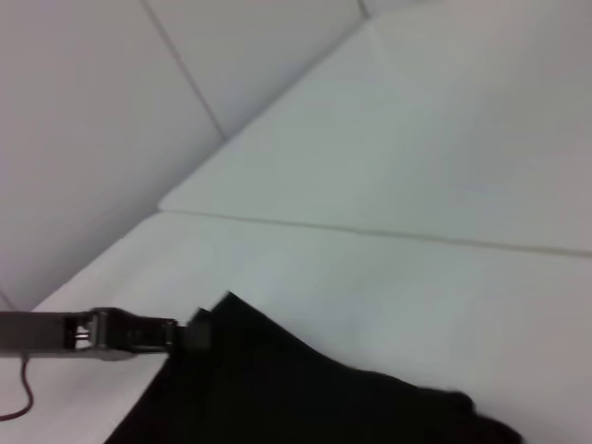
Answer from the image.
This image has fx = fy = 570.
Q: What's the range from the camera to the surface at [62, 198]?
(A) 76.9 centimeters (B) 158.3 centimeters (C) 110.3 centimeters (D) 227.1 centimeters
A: (A)
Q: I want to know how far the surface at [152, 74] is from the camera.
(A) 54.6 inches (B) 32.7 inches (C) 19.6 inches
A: (B)
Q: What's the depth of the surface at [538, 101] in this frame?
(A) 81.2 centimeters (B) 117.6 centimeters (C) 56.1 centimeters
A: (C)
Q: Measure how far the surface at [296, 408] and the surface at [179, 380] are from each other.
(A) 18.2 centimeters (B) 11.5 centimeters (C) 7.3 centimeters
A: (B)
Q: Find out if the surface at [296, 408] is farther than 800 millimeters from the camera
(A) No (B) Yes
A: (A)
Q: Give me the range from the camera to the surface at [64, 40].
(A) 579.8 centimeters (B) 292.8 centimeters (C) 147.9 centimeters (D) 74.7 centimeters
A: (D)
